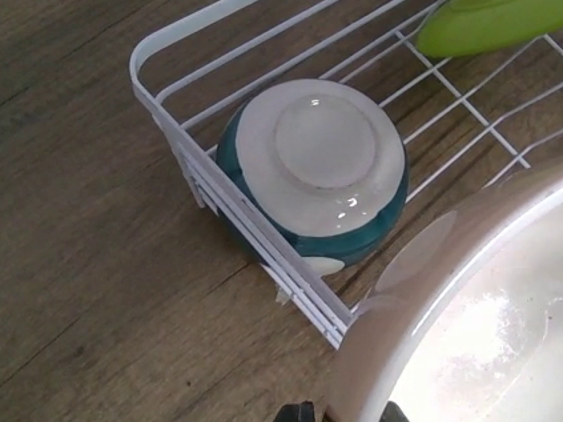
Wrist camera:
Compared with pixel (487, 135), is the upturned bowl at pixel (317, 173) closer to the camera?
yep
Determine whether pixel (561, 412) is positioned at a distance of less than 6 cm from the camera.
nope
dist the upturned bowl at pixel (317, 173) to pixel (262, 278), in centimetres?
around 8.9 cm
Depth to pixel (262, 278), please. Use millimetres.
around 322 mm
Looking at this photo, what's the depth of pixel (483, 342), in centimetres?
around 12.5 cm
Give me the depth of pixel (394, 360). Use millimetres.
around 68 mm
